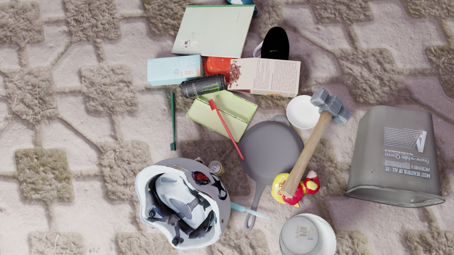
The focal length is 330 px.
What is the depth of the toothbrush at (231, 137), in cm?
97.0
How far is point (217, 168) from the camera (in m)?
0.921
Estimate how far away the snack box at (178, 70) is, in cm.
103.4
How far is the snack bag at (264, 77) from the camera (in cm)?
98.0
